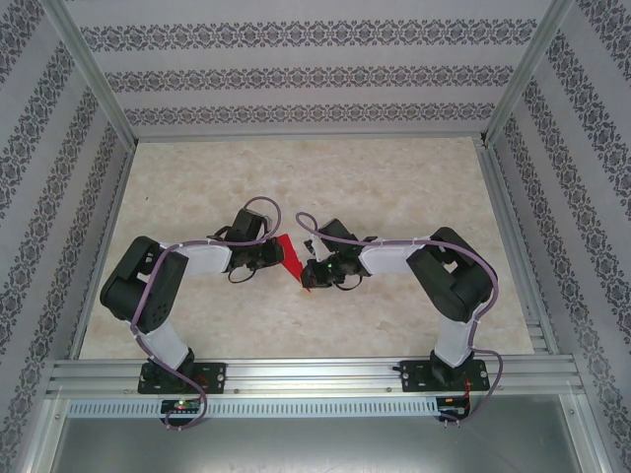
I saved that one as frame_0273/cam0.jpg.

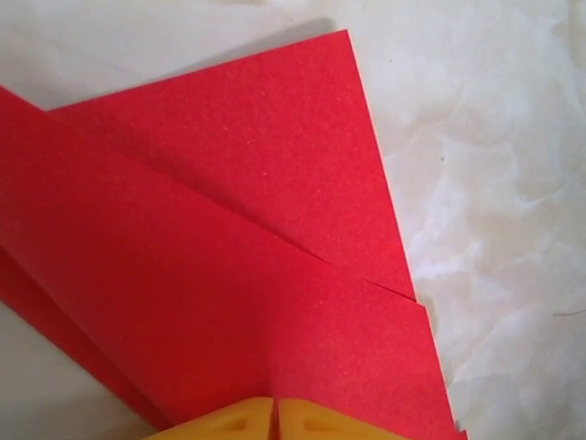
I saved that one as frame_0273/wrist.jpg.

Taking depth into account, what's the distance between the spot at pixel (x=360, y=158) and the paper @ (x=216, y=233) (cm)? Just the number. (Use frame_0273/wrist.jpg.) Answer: 3.4
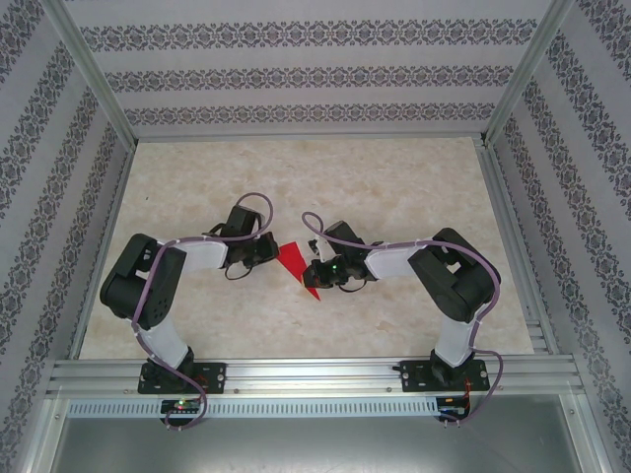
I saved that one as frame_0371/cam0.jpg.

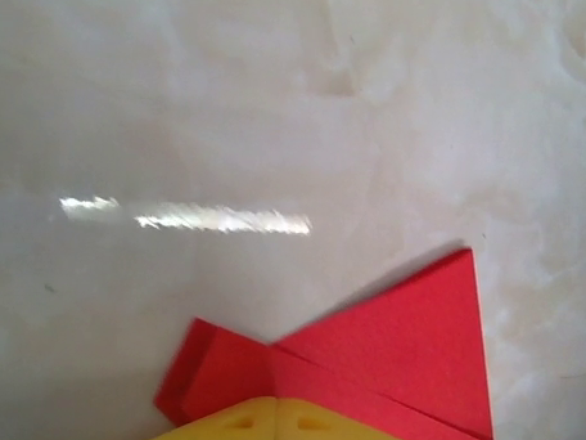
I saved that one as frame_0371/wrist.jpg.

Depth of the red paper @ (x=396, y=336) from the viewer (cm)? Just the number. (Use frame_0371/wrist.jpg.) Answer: 10.9
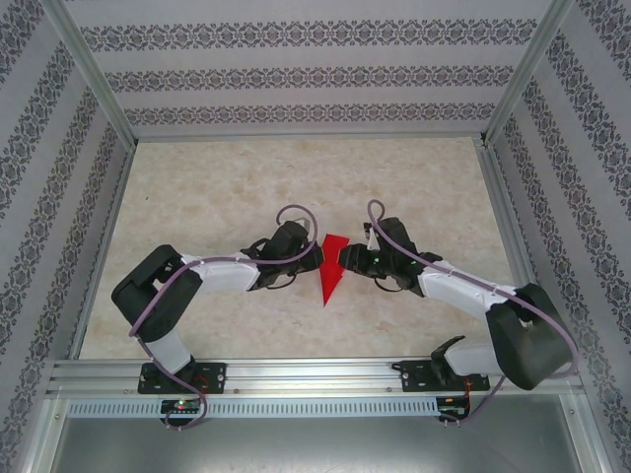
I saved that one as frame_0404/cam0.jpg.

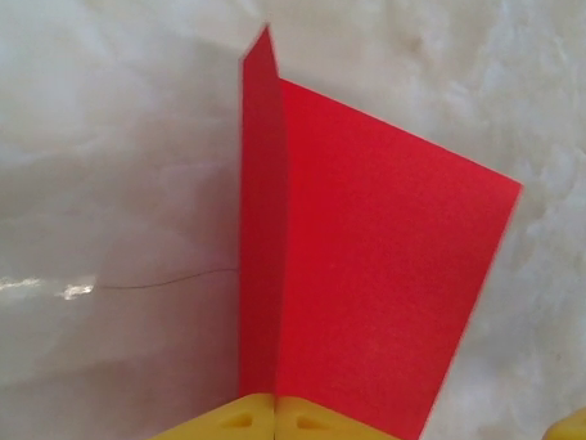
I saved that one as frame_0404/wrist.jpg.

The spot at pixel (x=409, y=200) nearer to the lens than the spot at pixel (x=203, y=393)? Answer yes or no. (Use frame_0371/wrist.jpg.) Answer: no
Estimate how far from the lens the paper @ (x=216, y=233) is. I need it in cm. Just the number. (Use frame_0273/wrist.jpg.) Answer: 8.4
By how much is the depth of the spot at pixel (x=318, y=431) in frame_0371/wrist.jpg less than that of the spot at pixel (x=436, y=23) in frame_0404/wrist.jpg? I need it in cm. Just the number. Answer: 14.9
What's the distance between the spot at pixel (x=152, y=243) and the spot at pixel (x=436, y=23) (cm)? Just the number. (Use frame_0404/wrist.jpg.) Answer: 16.4
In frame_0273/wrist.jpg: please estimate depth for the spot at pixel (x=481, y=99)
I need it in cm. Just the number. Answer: 12.1
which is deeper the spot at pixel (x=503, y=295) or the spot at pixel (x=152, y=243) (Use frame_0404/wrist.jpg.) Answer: spot at pixel (x=503, y=295)
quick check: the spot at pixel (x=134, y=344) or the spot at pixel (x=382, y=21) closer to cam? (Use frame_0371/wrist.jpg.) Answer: spot at pixel (x=134, y=344)
